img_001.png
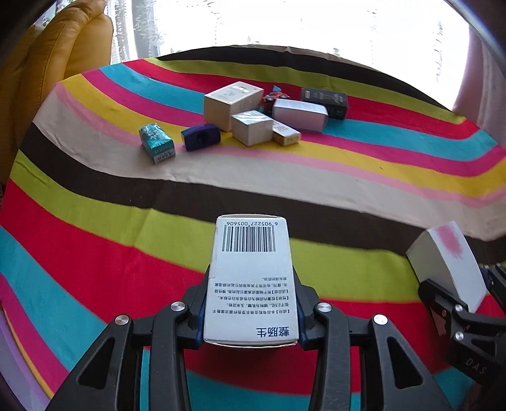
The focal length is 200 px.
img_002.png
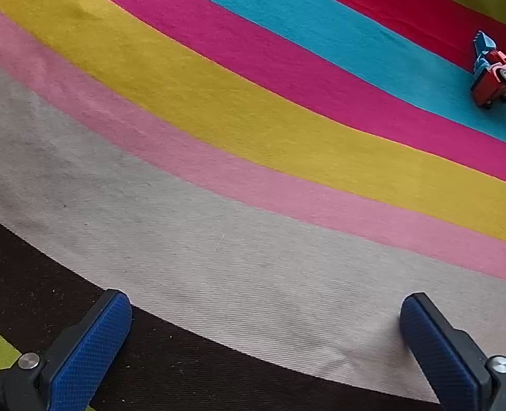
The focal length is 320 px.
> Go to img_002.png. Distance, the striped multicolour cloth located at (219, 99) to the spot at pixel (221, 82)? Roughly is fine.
11mm
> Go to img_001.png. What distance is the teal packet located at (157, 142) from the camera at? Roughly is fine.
225mm
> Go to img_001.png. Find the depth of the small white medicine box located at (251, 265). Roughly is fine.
95mm
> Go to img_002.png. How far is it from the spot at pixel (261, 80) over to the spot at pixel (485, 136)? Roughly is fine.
157mm
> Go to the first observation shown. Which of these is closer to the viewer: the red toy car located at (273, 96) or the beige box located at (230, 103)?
The beige box
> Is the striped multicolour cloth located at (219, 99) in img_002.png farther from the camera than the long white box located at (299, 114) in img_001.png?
No
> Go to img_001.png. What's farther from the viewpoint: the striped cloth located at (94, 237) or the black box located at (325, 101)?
The black box
